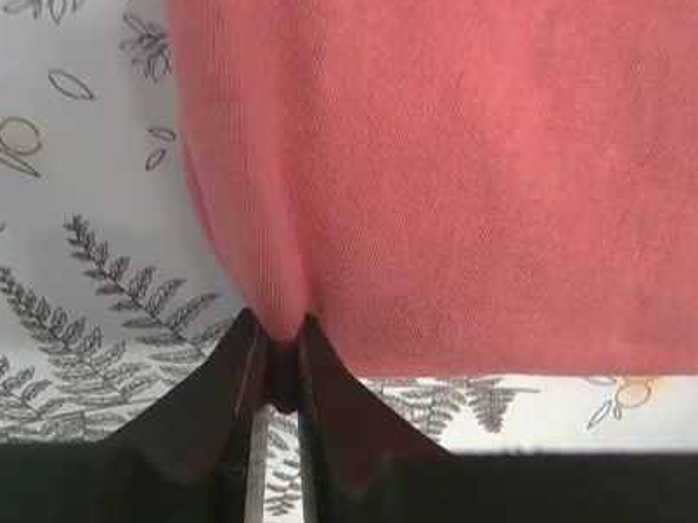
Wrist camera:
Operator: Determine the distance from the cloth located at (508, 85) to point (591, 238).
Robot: about 3.5 centimeters
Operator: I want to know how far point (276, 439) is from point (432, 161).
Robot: about 8.7 centimeters
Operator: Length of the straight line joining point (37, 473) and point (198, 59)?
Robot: about 8.7 centimeters
